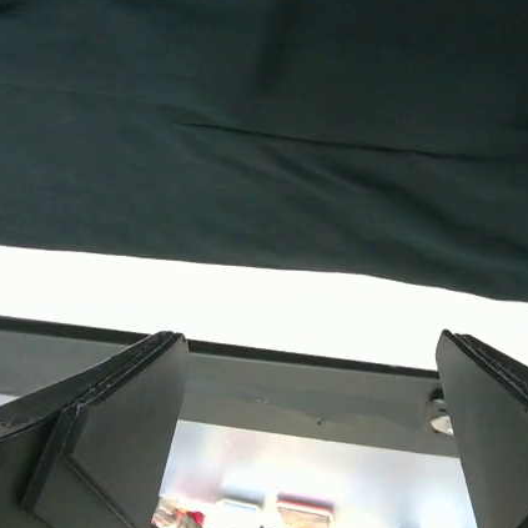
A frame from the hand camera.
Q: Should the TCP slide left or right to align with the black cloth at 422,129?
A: right
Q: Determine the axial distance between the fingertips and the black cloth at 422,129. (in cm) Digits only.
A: 6.6
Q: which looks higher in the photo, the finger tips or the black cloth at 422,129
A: the black cloth at 422,129
